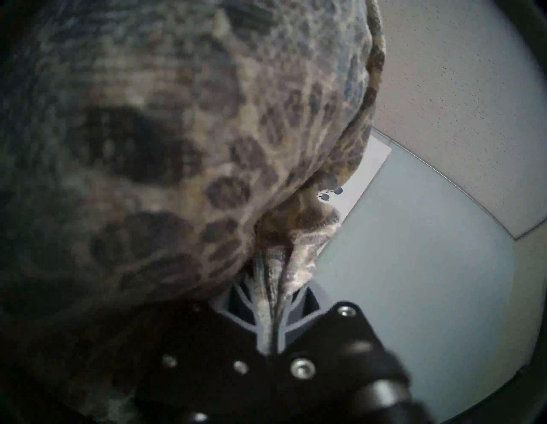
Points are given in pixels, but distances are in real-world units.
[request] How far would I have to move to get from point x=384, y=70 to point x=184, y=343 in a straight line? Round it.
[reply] 157 cm
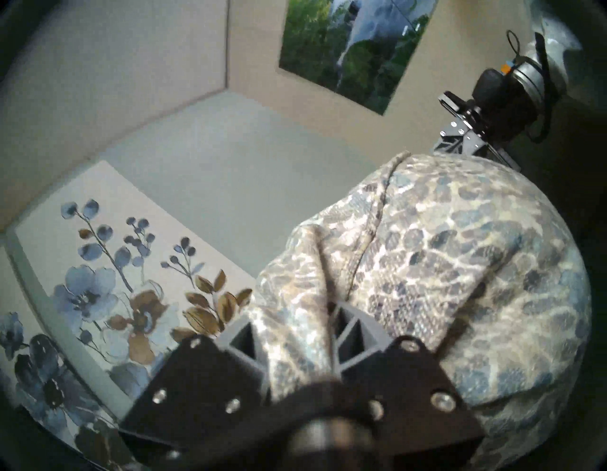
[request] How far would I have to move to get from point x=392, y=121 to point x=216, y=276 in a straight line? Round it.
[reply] 136 cm
